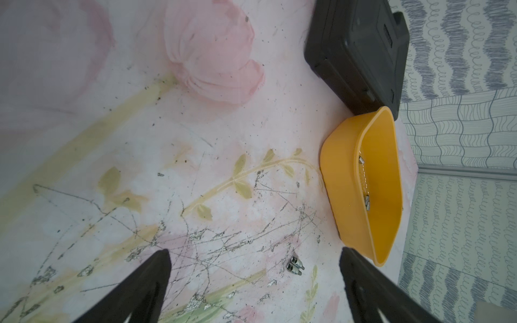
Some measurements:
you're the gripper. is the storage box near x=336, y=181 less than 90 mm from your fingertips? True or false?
False.
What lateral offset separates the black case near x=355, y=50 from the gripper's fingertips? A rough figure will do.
Right 125 mm.
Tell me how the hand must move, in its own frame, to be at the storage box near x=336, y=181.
Right 125 mm; down 68 mm; forward 169 mm.
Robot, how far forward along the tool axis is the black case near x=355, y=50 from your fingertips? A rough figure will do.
197 mm.
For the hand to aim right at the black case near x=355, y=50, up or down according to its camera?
Up.
